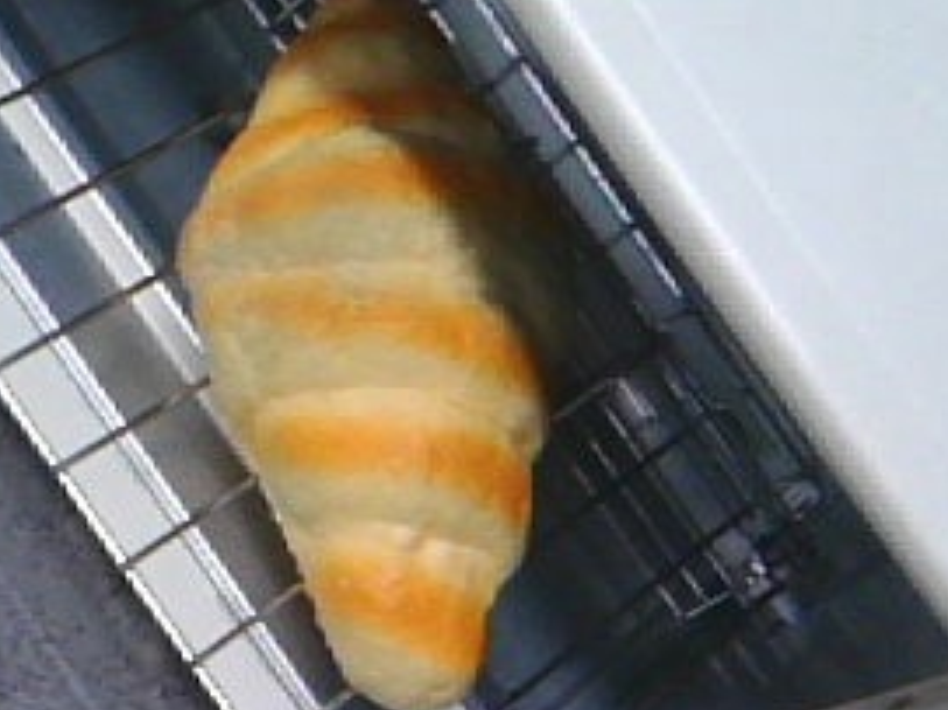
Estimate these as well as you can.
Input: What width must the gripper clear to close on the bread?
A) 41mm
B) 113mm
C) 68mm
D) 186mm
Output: C
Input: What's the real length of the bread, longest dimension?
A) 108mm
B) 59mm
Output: A
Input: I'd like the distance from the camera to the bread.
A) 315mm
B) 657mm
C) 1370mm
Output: A
